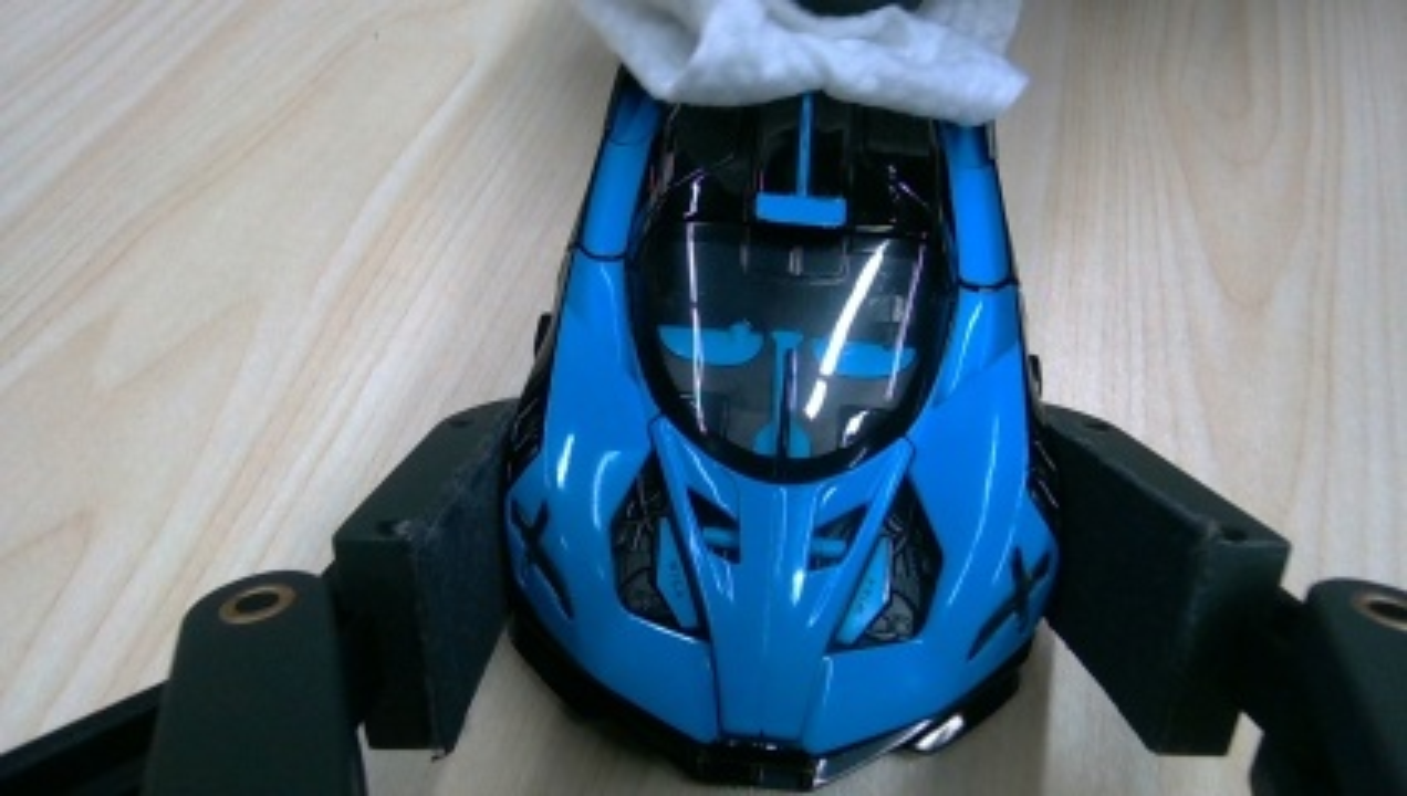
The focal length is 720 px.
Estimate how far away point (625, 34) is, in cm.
8.7
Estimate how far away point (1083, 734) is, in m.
0.094
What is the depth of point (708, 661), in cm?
7.1
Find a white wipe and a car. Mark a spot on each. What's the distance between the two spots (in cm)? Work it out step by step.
White wipe: at (811, 51), depth ~ 8.0 cm
Car: at (781, 548), depth ~ 7.3 cm
Gap in the image plane ~ 5.4 cm
Depth gap = 8.0 - 7.3 = 0.7 cm
Total distance = sqrt(gap in the image plane**2 + depth gap**2) = sqrt(5.4**2 + 0.7**2) = 5.4 cm
